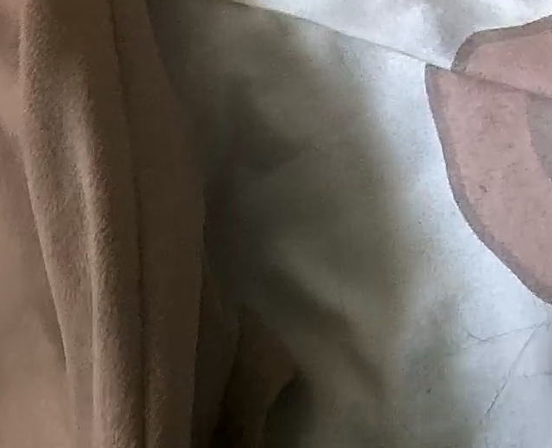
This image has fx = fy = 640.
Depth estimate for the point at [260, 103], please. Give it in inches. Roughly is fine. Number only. 6
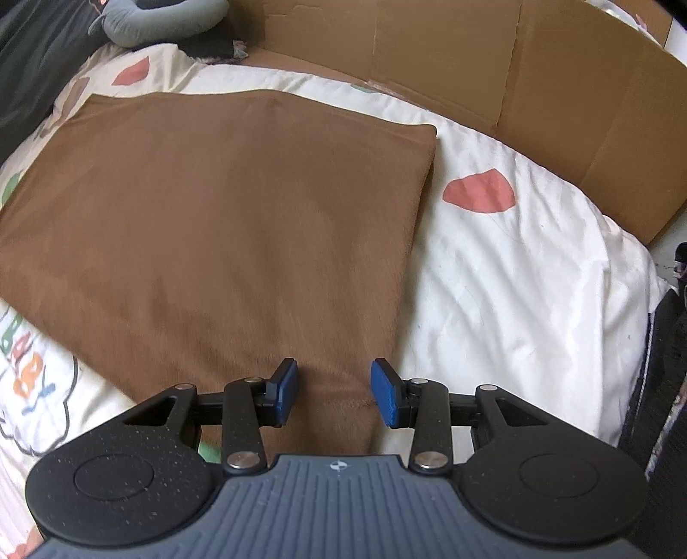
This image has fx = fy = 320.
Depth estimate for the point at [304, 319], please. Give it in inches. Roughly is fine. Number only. 7
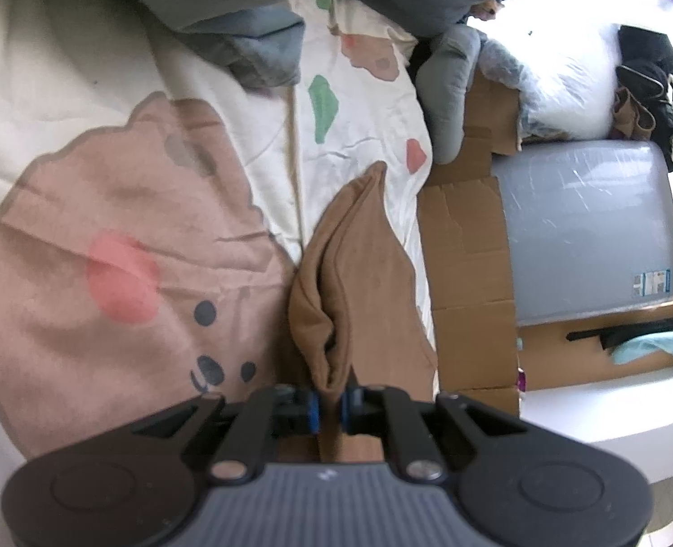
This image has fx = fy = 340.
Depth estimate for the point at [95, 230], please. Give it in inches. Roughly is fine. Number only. 3
